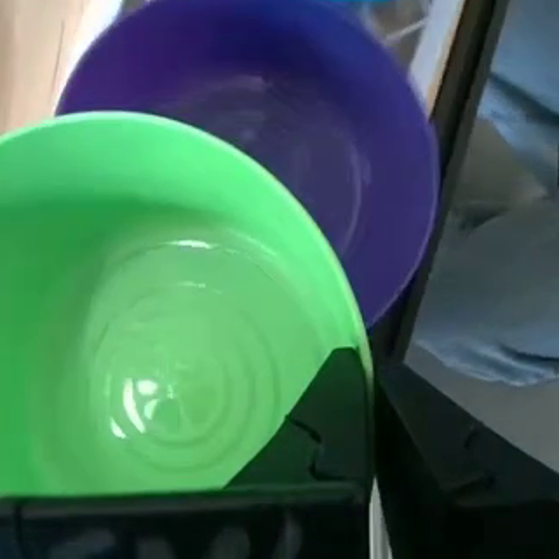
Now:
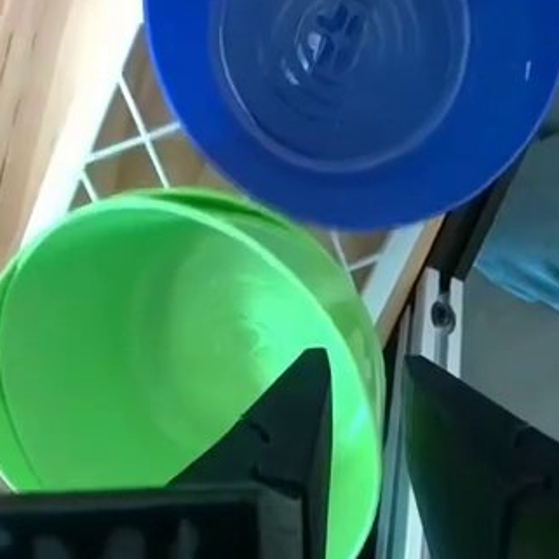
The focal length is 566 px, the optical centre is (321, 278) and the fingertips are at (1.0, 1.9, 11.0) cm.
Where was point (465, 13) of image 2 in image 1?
[353, 147]
